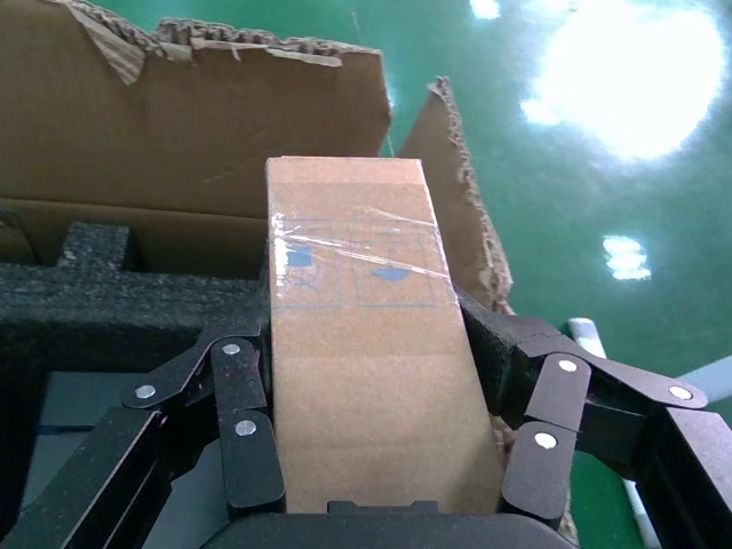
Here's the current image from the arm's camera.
If I drew a straight line from pixel column 192, row 412 to pixel column 365, row 119, how long would it be? (in millimeters) Best guess: 197 mm.
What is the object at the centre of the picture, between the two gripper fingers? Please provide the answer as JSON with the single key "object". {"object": "cardboard box"}
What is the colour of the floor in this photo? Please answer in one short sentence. The floor is green.
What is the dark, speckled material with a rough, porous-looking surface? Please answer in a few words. Foam packaging
Estimate the camera's range to pixel column 402, row 325. (in millimeters) It's roughly 130 mm from the lens.
The big box @ column 125, row 126 and pixel column 443, row 448: which one is nearer to the camera? Going with pixel column 443, row 448.
